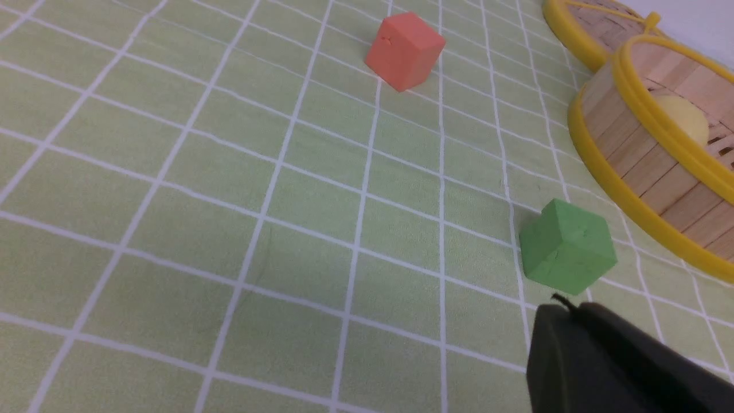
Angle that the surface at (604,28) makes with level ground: 18°
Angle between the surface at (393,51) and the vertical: 1°
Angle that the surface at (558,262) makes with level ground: 88°
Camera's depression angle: 43°
